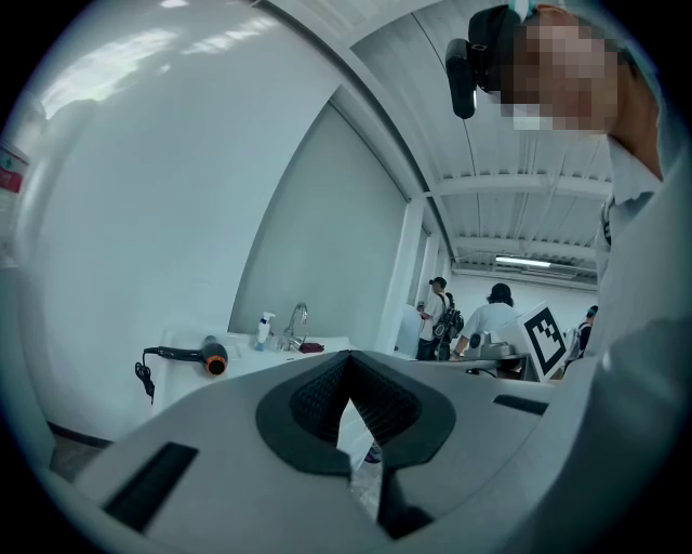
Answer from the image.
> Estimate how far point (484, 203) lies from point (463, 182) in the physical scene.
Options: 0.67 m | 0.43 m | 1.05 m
0.67 m
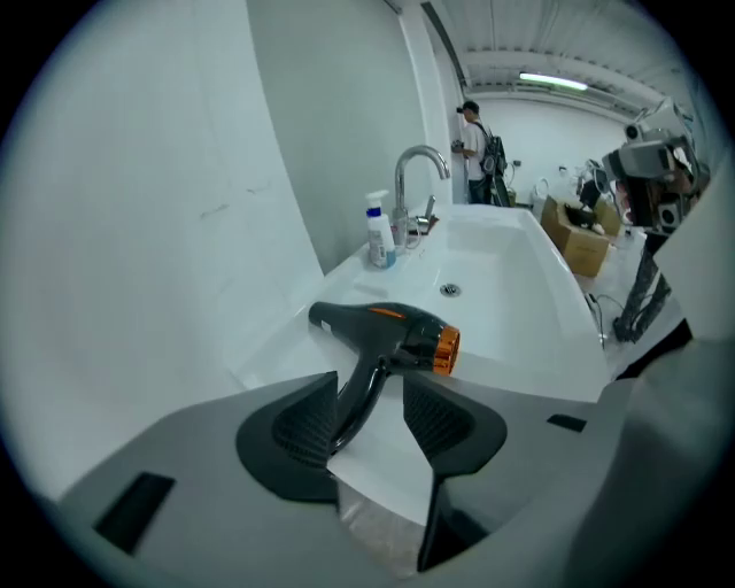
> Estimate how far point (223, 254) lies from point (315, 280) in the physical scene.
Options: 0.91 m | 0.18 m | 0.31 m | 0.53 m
0.18 m
